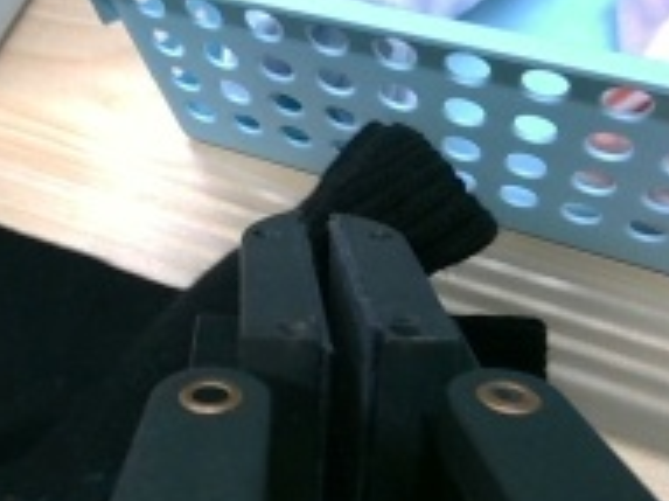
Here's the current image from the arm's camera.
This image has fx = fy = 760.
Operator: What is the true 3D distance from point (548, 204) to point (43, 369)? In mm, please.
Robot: About 139 millimetres, straight-line.
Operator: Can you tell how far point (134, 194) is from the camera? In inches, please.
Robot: Its depth is about 9.1 inches.
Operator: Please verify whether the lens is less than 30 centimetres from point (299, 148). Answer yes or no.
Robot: yes
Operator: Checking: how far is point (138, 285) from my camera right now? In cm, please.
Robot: 21.3 centimetres, roughly.
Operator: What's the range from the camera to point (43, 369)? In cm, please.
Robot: I'd say 20.3 centimetres.
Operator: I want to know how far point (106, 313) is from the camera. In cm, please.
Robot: Around 20.9 centimetres.
